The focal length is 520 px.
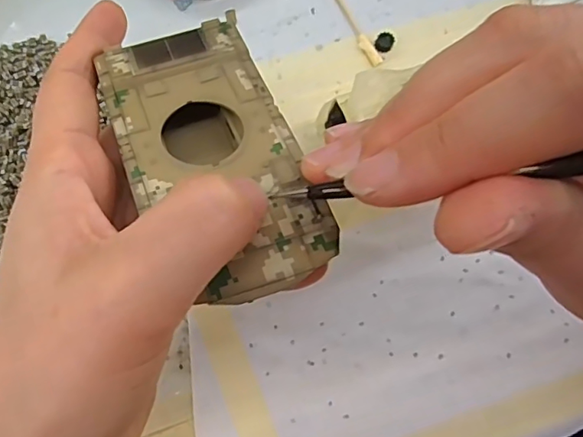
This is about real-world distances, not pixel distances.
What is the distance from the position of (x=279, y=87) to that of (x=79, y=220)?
0.505 feet

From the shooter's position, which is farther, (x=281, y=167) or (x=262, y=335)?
(x=262, y=335)

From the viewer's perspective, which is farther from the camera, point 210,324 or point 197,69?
point 210,324

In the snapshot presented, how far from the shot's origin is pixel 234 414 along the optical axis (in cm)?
21.4

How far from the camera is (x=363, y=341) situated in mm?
232

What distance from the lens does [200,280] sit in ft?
0.366

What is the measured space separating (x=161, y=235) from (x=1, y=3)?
21.8 cm

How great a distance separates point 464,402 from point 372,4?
0.193 m

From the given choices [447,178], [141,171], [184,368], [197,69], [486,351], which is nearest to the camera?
[447,178]

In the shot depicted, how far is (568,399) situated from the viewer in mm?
243

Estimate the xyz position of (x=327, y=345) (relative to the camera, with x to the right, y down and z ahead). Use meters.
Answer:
(0.014, 0.054, 0.229)

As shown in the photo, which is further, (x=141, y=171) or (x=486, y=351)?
(x=486, y=351)

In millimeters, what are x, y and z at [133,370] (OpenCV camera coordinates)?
(-34, 33, 107)

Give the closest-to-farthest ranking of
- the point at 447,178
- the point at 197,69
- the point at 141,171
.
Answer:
the point at 447,178 → the point at 141,171 → the point at 197,69

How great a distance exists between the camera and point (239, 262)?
0.445 ft

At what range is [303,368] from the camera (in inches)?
8.86

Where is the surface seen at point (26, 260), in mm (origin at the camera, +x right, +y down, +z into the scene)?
(-65, 10, 117)

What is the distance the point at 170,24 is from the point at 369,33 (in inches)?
3.95

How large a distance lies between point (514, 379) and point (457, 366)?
2.4 cm

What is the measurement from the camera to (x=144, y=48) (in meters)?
0.168

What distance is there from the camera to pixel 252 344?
22.3 centimetres

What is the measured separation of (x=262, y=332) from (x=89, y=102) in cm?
12.2

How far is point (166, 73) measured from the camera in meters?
0.164
